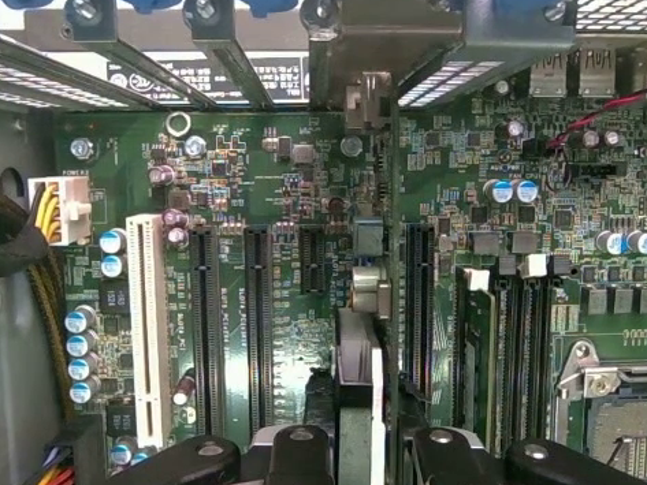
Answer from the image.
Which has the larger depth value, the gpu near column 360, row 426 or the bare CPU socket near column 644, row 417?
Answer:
The bare CPU socket
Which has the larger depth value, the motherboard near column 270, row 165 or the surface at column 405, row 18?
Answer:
The motherboard near column 270, row 165
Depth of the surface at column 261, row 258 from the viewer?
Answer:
8.2 inches
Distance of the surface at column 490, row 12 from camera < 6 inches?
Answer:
Yes
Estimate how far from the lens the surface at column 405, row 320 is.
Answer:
8.2 inches
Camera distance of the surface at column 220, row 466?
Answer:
3.7 inches
